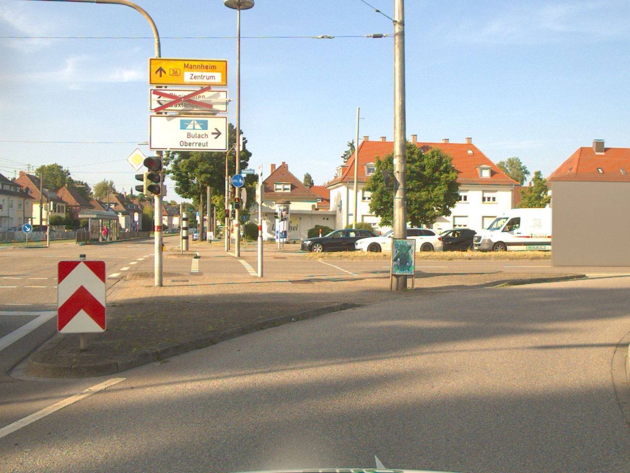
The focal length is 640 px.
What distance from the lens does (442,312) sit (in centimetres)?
1222

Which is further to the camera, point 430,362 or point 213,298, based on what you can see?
point 213,298

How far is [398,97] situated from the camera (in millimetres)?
16010

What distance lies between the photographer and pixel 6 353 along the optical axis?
7.53 meters

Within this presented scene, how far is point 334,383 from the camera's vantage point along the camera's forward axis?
6.36 metres

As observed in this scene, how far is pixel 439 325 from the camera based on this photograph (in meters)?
10.5

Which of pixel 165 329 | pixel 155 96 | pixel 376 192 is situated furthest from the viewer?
pixel 376 192

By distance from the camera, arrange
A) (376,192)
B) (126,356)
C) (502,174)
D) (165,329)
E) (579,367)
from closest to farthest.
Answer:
(126,356)
(579,367)
(165,329)
(376,192)
(502,174)

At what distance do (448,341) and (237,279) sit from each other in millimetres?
10521

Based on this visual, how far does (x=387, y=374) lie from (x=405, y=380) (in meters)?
0.28

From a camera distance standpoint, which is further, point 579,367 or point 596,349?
point 596,349

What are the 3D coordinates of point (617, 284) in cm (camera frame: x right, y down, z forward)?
(895, 137, 1879)

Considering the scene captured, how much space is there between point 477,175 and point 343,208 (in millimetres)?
16328

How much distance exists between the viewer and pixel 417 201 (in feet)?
188

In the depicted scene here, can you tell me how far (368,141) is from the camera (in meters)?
76.3

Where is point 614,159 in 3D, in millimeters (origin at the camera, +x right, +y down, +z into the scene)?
(37295, -9094, 78771)

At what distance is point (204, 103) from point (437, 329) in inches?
346

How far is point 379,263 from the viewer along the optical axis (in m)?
26.9

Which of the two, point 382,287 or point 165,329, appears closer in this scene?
point 165,329

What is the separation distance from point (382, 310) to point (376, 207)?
152ft

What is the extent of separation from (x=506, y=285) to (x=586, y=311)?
5.18 m

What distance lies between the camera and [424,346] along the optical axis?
28.0 feet

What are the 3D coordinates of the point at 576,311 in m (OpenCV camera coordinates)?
(5.27, 1.44, 12.77)
